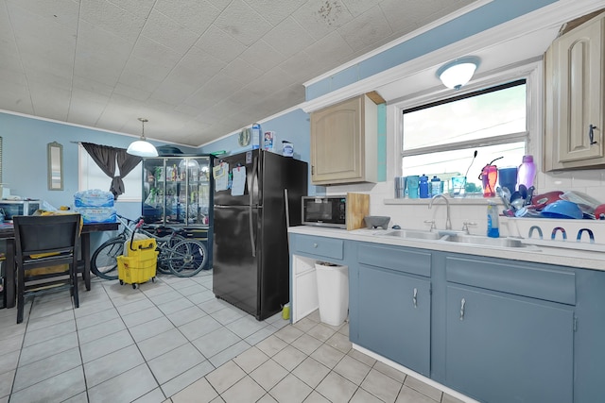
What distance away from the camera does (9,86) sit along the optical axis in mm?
2586

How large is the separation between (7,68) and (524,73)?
451cm

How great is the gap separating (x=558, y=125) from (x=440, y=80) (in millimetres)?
811

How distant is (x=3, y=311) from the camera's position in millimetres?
2289

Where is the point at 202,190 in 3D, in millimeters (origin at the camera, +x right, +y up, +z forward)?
(-1850, 210, 4219)

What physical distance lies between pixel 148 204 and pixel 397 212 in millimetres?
4269

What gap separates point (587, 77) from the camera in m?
1.17

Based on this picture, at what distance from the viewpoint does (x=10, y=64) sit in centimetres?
218

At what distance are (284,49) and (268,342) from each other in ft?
8.20

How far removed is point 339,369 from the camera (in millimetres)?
1548

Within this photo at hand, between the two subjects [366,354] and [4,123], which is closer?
[366,354]

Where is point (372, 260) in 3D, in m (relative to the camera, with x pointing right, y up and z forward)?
(0.49, -0.41, 1.59)

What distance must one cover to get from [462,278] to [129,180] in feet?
17.4

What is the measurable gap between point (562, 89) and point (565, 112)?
14cm

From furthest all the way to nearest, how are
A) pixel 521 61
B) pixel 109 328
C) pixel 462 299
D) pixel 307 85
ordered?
pixel 307 85
pixel 109 328
pixel 521 61
pixel 462 299

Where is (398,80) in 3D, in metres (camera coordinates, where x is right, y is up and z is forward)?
(0.75, 0.95, 1.78)

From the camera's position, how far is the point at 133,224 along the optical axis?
13.0 ft

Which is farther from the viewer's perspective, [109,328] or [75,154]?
[75,154]

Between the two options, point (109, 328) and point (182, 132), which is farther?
point (182, 132)

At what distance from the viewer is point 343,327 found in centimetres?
208

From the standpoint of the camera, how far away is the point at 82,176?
12.7 feet

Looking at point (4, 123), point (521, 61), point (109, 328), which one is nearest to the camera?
point (521, 61)

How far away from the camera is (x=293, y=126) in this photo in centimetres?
320
